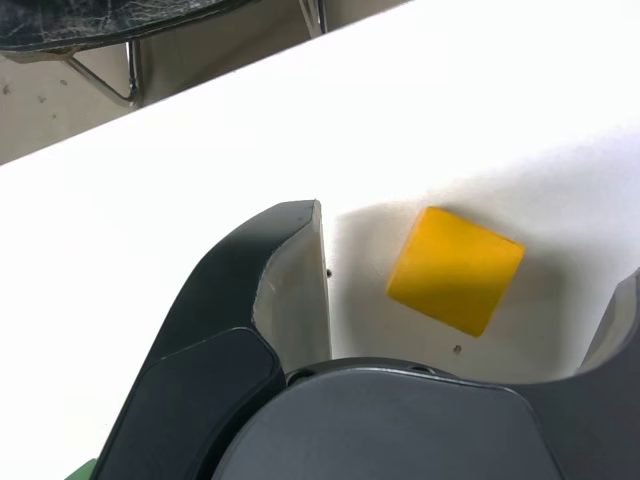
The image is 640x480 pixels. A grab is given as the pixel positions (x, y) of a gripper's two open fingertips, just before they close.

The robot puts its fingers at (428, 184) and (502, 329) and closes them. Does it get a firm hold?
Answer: Yes

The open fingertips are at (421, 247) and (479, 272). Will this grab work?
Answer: No

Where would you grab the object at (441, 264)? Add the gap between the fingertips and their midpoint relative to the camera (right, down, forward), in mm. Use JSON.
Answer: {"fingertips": [[381, 237], [514, 299]], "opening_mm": 66, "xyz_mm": [60, 12, 181]}

